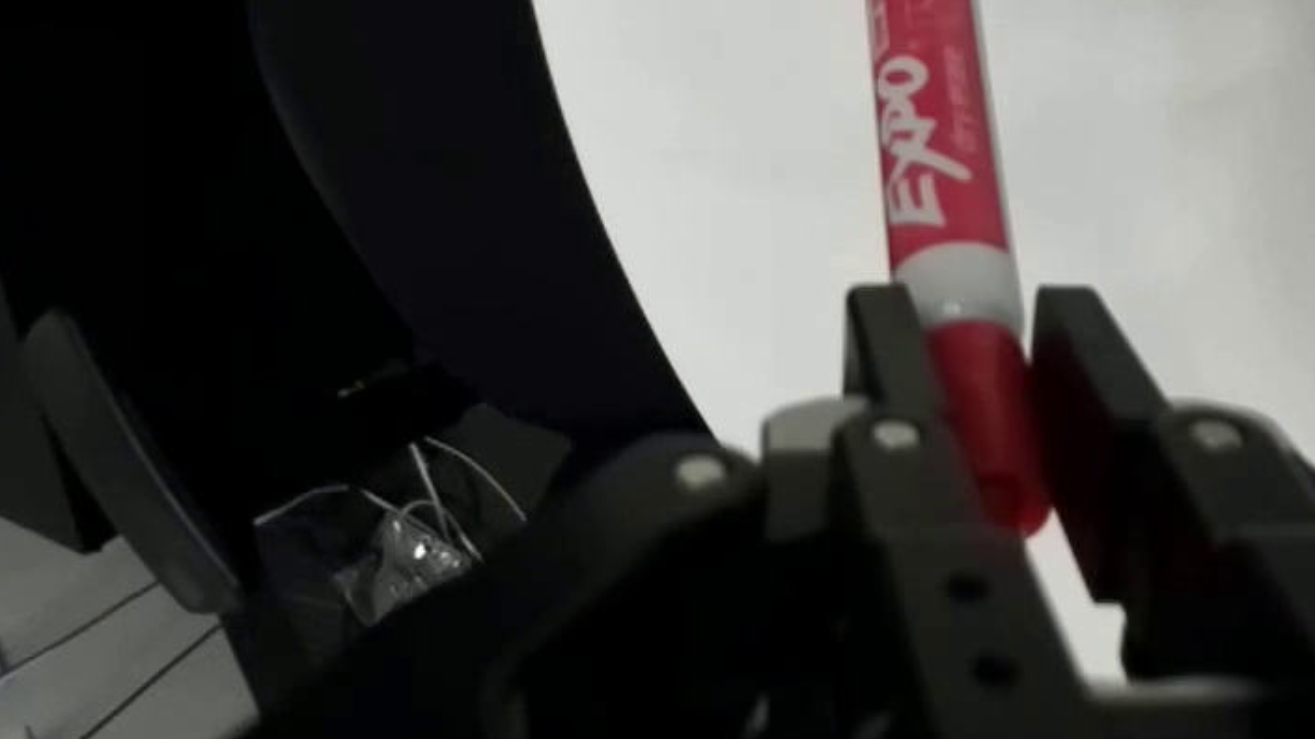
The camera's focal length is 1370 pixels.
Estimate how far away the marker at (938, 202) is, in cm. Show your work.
Real span ~ 1.6 cm
Opposite edges: (882, 211), (1002, 193)
Apparent span = sqrt((1002 - 882)**2 + (211 - 193)**2) = 121 px
Distance = focal length * real span / apparent span = 1370 * 1.6 / 121 = 18.1 cm
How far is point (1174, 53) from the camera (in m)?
0.316
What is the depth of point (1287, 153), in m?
0.311
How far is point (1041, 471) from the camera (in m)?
0.157
